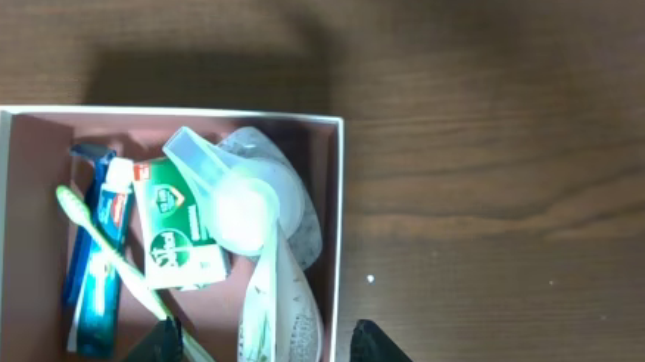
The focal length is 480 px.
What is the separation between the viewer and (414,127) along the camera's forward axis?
348mm

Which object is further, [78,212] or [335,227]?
[78,212]

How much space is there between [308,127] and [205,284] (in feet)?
0.431

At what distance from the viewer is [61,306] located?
32.5cm

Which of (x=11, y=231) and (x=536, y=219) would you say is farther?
(x=536, y=219)

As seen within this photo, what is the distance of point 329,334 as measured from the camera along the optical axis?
0.256 m

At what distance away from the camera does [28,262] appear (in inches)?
11.06

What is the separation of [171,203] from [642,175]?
1.058ft

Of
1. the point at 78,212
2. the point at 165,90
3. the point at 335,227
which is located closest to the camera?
the point at 335,227

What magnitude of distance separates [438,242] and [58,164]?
0.888 ft

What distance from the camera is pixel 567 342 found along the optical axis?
0.351 meters

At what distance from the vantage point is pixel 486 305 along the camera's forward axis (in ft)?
1.144

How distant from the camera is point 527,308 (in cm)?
35.0

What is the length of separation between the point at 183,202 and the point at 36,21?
7.24 inches

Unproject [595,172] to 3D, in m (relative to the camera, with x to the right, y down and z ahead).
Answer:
(0.187, -0.006, 0.353)

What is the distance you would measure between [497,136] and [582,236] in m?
0.090

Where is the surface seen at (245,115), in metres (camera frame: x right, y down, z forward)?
(-0.042, -0.035, 0.252)

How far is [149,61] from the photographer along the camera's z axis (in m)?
0.339

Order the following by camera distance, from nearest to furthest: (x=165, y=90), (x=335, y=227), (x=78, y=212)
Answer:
(x=335, y=227) → (x=78, y=212) → (x=165, y=90)

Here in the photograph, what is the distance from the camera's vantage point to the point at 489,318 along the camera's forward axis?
34.9cm

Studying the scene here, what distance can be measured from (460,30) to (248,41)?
0.150m

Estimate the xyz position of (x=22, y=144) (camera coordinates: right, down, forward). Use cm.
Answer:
(-17.9, -2.2, 26.5)

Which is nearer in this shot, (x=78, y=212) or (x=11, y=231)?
(x=11, y=231)
